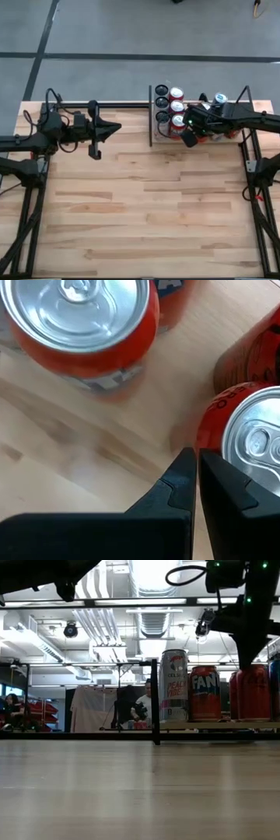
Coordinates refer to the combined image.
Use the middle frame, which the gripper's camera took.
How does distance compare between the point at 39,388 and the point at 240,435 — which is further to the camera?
the point at 39,388

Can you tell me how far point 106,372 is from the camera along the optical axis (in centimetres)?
10.8

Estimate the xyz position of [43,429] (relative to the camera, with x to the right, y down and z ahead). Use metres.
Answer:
(-0.091, 0.009, 0.260)

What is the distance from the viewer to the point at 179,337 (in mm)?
221

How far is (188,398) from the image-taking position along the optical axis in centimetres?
21.9

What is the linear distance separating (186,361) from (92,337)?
13.9 centimetres

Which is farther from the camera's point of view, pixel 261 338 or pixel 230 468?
pixel 261 338

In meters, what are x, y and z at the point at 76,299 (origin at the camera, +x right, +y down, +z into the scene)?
(-0.023, -0.045, 0.097)

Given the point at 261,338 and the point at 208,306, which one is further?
the point at 208,306

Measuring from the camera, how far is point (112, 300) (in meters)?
0.097

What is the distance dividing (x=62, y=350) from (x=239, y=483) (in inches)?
2.97

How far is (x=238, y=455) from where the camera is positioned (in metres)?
0.095

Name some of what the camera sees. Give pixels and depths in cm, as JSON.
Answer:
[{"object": "shelf board", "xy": [47, 435], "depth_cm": 26.0}, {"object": "orange can", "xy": [78, 319], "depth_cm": 9.7}]

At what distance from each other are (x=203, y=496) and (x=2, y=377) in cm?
23.9

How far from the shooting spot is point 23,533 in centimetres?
3.6

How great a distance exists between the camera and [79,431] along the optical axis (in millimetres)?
261

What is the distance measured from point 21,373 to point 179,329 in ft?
0.521

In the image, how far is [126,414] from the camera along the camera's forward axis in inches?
10.07
